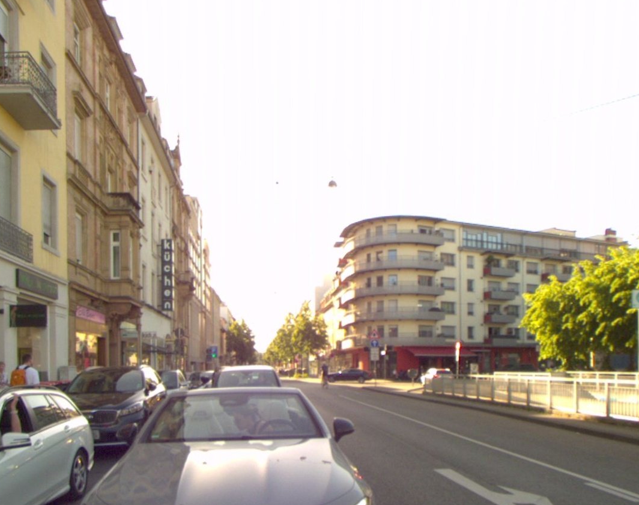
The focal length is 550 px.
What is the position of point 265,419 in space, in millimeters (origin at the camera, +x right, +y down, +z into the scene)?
(-541, 1614, 5091)

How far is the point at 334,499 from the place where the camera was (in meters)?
3.20

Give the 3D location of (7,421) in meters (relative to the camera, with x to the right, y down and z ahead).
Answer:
(-3.05, 1.60, 4.83)

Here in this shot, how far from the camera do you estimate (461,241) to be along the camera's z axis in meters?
67.8

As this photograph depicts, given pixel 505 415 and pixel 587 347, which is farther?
pixel 587 347

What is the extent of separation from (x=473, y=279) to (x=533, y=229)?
10.3 meters

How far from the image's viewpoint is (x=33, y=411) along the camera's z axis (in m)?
5.52

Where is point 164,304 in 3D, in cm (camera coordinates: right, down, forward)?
(-1105, 363, 3769)

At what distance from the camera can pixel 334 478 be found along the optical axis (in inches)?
141

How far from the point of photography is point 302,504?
303 cm

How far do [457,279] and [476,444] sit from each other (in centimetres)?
5689

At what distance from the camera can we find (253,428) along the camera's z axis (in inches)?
195

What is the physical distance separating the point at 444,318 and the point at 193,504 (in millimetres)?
62145

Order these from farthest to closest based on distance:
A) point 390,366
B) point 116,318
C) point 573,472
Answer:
point 390,366 → point 116,318 → point 573,472

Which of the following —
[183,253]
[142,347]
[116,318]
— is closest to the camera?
[116,318]

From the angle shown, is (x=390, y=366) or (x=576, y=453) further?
(x=390, y=366)

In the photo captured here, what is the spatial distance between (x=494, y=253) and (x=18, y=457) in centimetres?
7021

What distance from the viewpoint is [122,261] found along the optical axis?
23621 millimetres

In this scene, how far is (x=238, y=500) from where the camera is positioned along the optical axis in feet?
9.84

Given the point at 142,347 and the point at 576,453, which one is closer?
the point at 576,453

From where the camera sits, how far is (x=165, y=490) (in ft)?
10.4

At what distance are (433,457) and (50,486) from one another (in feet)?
21.7

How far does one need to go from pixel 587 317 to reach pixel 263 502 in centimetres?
3223
